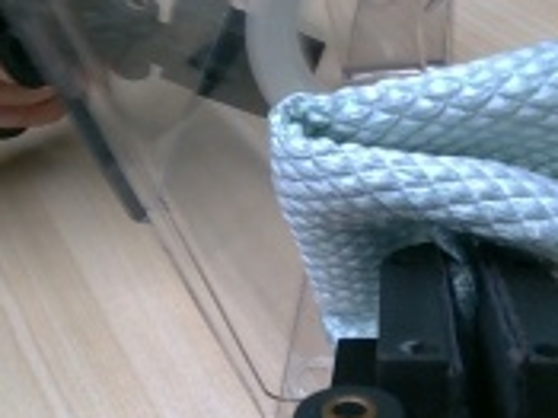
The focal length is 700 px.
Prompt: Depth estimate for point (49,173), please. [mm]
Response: 290 millimetres

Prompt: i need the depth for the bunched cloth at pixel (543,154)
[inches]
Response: 3.5 inches

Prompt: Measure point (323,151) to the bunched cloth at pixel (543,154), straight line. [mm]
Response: 30 millimetres

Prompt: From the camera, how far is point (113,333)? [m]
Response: 0.222 metres

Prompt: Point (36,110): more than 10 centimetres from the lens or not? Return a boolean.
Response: true

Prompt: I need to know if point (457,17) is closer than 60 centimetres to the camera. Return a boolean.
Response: true

